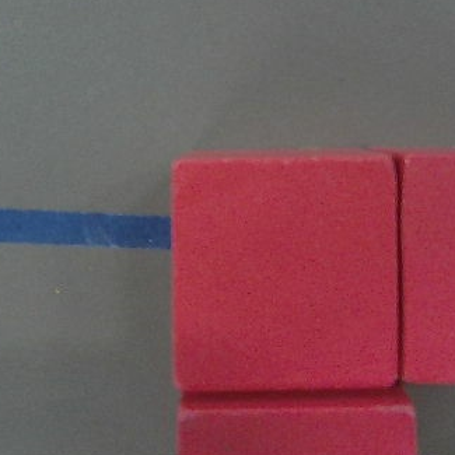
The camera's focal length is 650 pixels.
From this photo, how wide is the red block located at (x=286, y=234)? 4.9 centimetres
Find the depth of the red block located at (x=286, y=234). 14.3 centimetres
